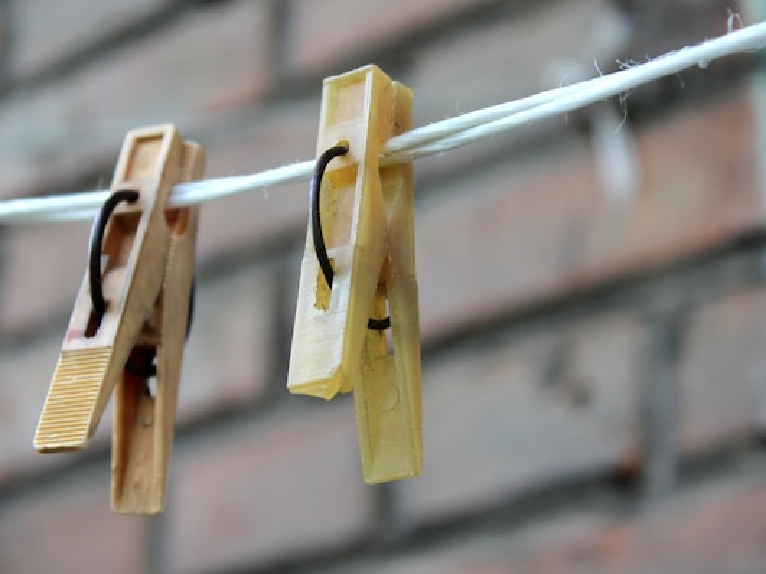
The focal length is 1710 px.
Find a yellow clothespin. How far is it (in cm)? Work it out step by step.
Pixel: (362, 274)
Endpoints: (354, 72), (371, 482)
Apparent span = sqrt((371 - 354)**2 + (482 - 72)**2) = 410 px
Physical span ~ 7.3 cm
Depth = focal length * physical span / apparent span = 1710 * 7.3 / 410 = 30.4 cm
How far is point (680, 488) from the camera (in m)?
0.439
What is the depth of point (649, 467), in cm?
44.3
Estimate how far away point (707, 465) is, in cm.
43.7
